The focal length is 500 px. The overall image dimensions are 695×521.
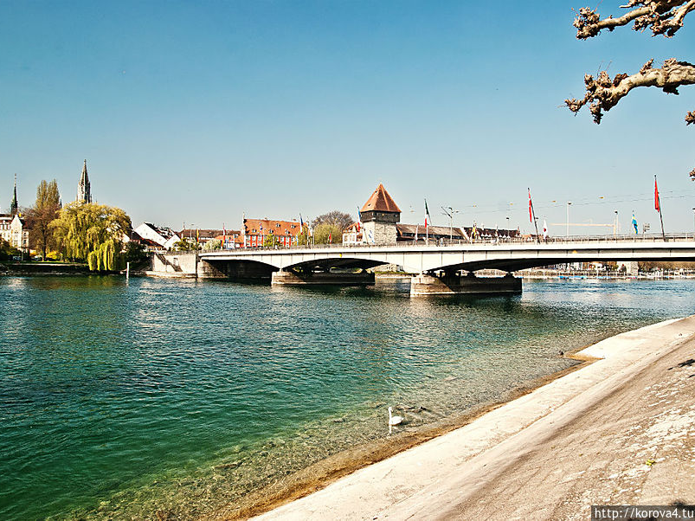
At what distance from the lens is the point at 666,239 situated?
4640 cm

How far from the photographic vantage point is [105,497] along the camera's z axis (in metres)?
10.7

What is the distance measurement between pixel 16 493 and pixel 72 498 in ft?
4.39

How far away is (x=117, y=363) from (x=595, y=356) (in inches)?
888

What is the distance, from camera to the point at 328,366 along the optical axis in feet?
76.7

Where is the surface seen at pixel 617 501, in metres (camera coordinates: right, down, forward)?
(3.43, 3.06, 6.24)

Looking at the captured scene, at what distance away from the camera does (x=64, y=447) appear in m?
13.2

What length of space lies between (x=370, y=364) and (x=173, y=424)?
1075 centimetres

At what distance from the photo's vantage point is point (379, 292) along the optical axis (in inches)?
3046

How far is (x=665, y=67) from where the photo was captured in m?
9.06

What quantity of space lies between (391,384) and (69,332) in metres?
22.0

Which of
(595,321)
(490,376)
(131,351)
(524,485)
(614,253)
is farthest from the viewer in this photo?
(614,253)

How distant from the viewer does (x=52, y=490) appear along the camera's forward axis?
11.0 m

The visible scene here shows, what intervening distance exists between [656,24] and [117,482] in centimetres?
1470

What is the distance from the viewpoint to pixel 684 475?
6492 mm

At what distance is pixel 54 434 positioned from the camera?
555 inches

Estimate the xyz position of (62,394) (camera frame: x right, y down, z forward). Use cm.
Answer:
(-1024, 481, 1801)

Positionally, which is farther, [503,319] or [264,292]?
[264,292]

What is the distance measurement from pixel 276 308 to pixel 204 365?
26797mm

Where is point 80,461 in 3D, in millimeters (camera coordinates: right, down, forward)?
(-6608, 4992, 12411)

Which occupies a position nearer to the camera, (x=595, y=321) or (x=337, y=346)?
(x=337, y=346)

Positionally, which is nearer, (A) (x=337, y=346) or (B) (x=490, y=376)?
(B) (x=490, y=376)

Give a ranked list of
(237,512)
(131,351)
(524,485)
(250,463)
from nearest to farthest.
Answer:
(524,485), (237,512), (250,463), (131,351)
